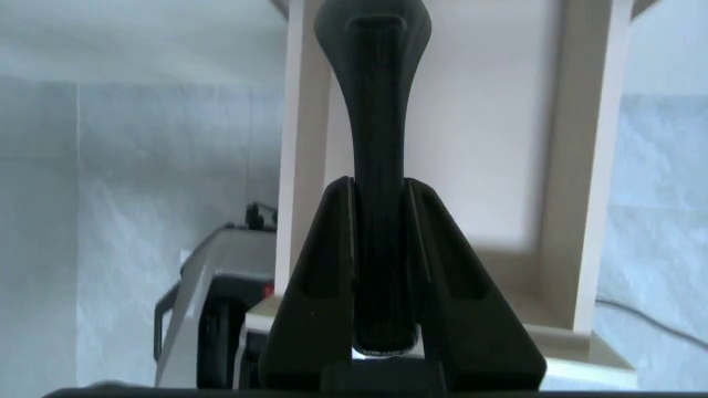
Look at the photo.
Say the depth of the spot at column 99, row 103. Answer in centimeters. Looking through the camera, the spot at column 99, row 103 is about 105.0 centimeters away.
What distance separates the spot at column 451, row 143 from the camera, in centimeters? In camera coordinates, the spot at column 451, row 143 has a depth of 52.6 centimeters.
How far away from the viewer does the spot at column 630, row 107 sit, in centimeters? The camera is separated from the spot at column 630, row 107 by 76.4 centimeters.
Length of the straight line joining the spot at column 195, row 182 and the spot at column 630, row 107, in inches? The straight-line distance between the spot at column 195, row 182 and the spot at column 630, row 107 is 42.5 inches.
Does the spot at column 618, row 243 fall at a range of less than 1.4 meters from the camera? Yep
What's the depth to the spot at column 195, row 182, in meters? The distance from the camera to the spot at column 195, row 182 is 1.026 meters.
